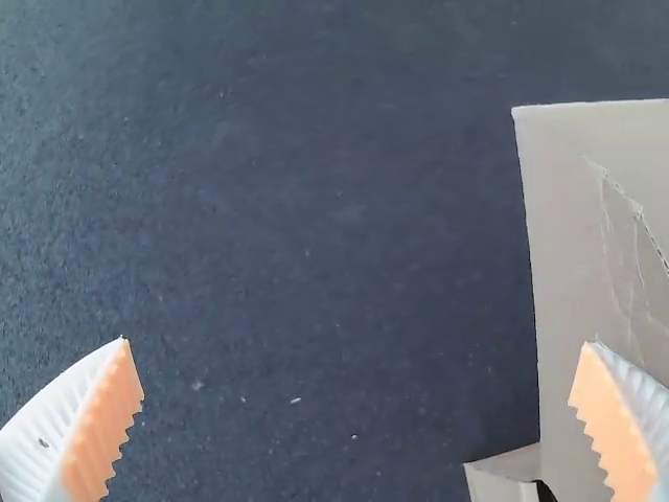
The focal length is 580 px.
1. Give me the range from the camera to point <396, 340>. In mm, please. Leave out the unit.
284
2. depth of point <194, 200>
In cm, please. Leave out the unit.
29.5
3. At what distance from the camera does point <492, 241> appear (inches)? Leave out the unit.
11.9
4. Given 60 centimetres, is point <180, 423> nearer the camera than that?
yes
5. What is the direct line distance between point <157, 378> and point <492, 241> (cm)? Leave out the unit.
18.9
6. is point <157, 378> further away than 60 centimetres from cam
no
